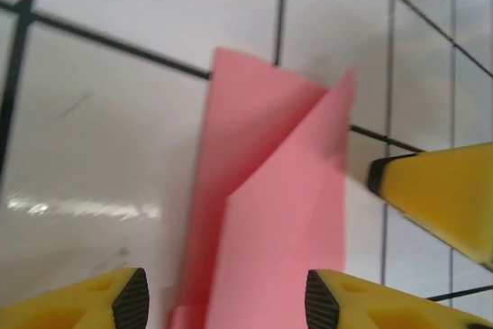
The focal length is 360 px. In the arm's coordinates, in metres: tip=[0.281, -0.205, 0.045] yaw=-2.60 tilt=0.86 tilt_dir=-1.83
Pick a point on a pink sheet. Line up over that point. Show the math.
Pink sheet: pixel (266, 221)
Spot straight below the gripper: (160, 263)
Offset right in the picture ≈ 0.045 m
Offset up in the picture ≈ 0.013 m
Picture right, in the arm's axes = (cos(yaw), sin(yaw)) = (cos(-2.60), sin(-2.60)) = (-0.857, -0.516)
Picture up, in the arm's axes = (-sin(yaw), cos(yaw)) = (0.516, -0.857)
Move = offset right * picture right + offset up * picture up = 0.045 * (-0.857, -0.516) + 0.013 * (0.516, -0.857) = (-0.032, -0.034) m
New position = tip + move = (0.281, -0.205) + (-0.032, -0.034) = (0.249, -0.239) m
Distance to move = sqrt((-0.032)^2 + (-0.034)^2) = 0.047 m
Lined up already (within 0.02 m)? 0.047 >= 0.02, so no
